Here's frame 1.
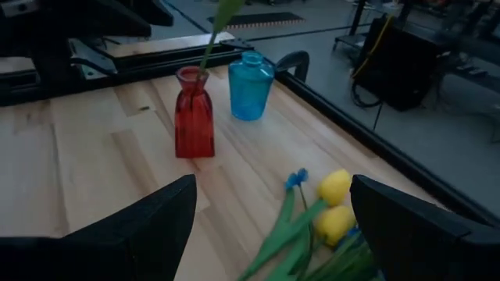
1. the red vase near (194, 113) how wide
Approx. 1.7 inches
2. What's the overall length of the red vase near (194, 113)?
Approx. 4.6 inches
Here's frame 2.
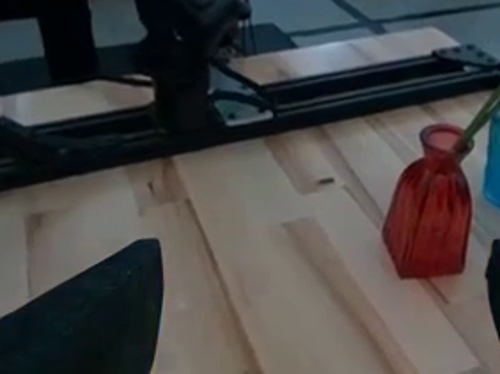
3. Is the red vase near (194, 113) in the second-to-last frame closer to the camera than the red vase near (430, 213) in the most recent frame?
Yes
